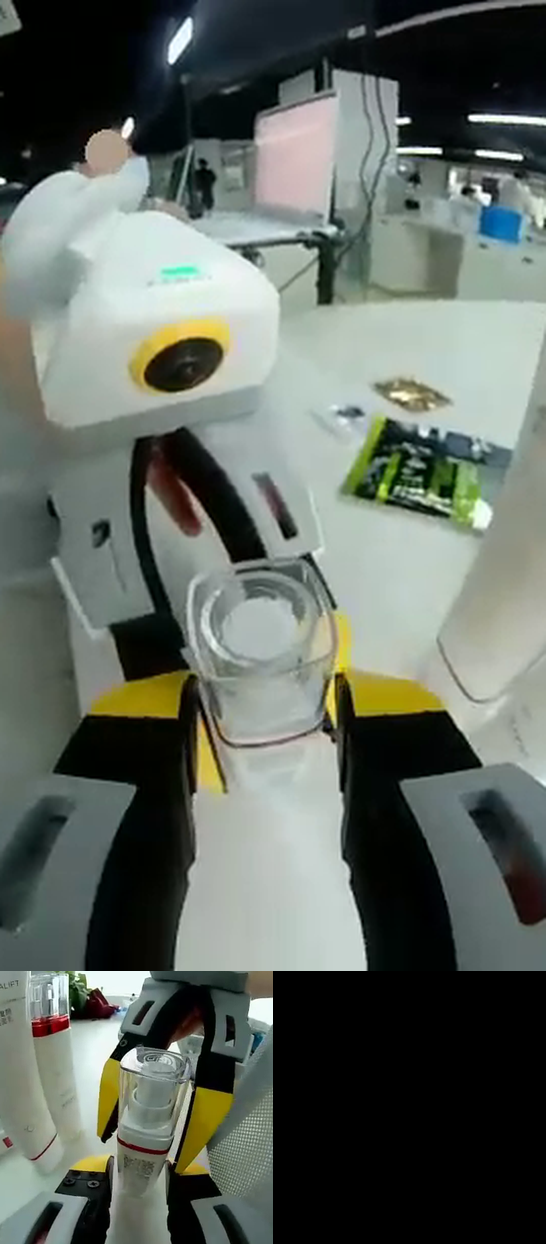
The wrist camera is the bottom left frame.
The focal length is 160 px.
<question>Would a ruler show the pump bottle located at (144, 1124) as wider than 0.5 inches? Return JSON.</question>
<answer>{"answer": true}</answer>
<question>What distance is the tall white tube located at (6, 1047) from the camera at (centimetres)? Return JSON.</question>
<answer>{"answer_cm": 7.3}</answer>
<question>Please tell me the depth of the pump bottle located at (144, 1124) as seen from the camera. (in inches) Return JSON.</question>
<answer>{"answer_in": 2.7}</answer>
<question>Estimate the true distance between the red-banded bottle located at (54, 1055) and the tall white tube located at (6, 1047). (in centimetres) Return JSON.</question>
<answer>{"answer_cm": 4.6}</answer>
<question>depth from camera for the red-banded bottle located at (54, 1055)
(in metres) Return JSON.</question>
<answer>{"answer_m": 0.117}</answer>
